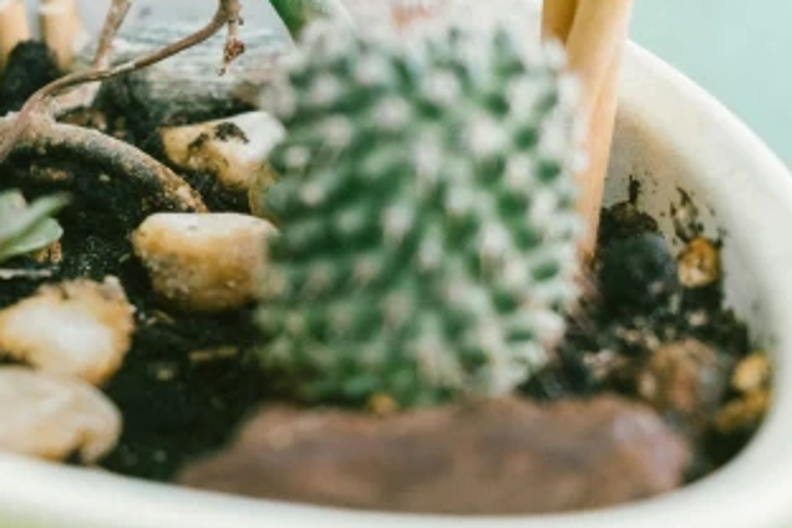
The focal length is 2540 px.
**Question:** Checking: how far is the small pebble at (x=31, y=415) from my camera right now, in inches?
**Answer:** approx. 12.8 inches

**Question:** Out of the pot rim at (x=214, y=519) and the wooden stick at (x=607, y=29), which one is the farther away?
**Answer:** the wooden stick

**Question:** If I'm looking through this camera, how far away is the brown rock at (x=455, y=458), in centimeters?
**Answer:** approx. 28.7 centimeters

